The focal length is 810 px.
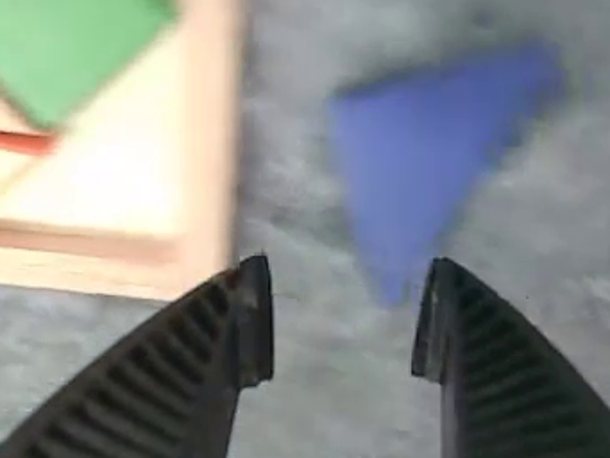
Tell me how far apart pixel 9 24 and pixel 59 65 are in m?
0.012

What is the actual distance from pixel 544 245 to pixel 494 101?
38 mm

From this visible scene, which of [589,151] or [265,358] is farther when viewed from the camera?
[589,151]

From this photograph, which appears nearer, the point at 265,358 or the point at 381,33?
the point at 265,358

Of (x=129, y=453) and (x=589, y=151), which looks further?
(x=589, y=151)

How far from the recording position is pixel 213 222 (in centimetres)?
17.7

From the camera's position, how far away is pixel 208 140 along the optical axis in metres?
0.168

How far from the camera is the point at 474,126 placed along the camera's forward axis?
169 millimetres

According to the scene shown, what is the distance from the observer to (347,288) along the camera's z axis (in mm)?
191

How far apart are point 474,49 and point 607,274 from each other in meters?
0.063

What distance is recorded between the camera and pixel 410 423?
0.683ft

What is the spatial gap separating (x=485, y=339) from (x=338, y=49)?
7.7cm

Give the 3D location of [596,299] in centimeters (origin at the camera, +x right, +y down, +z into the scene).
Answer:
(6.7, 1.6, 19.0)

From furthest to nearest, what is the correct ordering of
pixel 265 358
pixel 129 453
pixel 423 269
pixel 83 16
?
pixel 423 269, pixel 83 16, pixel 265 358, pixel 129 453

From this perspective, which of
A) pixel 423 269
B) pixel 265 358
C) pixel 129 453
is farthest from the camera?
pixel 423 269

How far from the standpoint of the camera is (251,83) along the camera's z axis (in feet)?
0.552

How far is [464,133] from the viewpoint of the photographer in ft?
0.557

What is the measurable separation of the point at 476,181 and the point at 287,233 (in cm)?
4.4

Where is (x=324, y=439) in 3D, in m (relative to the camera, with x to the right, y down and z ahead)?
(0.005, 0.053, 0.212)

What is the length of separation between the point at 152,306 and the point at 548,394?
11.7cm

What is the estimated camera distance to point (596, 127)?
0.170m

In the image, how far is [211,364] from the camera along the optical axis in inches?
4.18

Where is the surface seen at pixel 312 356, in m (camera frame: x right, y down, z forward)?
(0.002, 0.031, 0.200)
